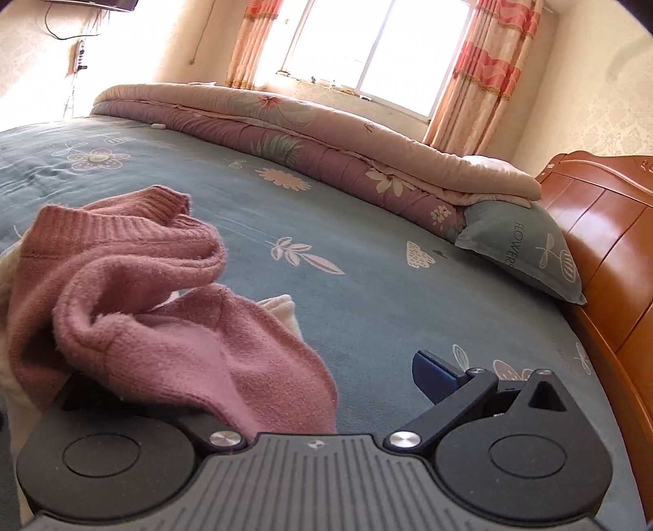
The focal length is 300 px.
nearer item, point (478,110) vs point (513,324):
point (513,324)
camera range to point (125,355):
6 cm
point (374,69) z-depth:
204 cm
point (513,324) ↔ point (125,355) distance:
62 cm
farther object (point (106,187) | point (380,220)):
point (380,220)
